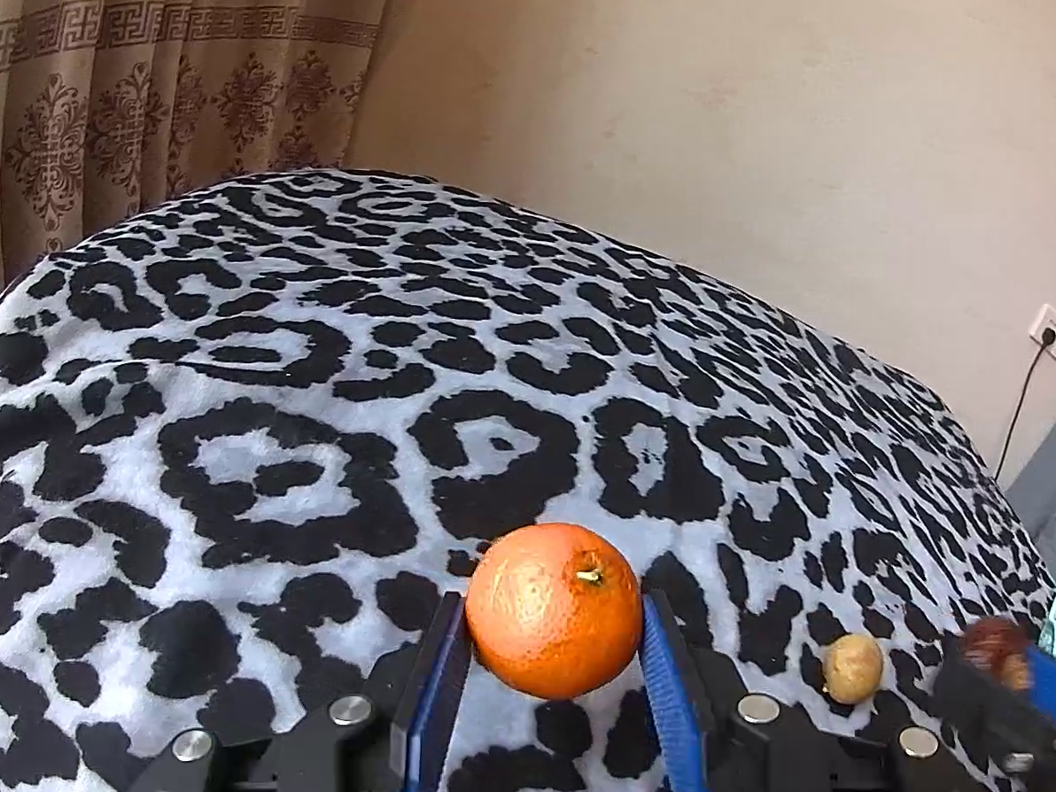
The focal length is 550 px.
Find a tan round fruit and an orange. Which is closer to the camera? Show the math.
Tan round fruit: at (852, 663), depth ≈ 17.8 cm
Orange: at (552, 599), depth ≈ 10.4 cm
Compare the depths: 10.4 < 17.8
Closer to the camera: orange
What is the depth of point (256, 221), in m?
0.287
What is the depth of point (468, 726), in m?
0.139
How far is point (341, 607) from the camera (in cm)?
15.1
